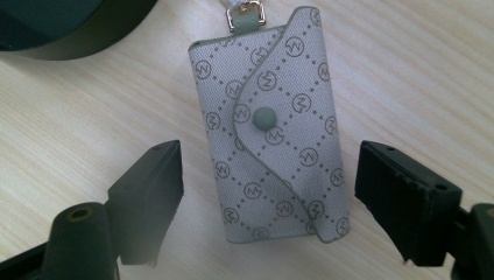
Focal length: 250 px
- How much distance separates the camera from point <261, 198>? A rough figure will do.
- ~12 centimeters.
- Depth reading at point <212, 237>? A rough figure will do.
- ~15 centimeters.
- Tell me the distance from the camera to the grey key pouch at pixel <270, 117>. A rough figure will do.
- ~11 centimeters.
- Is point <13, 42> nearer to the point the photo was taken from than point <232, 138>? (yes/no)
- No.
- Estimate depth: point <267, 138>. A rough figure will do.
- ~11 centimeters.
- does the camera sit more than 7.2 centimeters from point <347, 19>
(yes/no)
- Yes.
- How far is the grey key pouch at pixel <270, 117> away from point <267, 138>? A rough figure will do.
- ~1 centimeter.
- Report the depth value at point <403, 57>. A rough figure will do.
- ~13 centimeters.
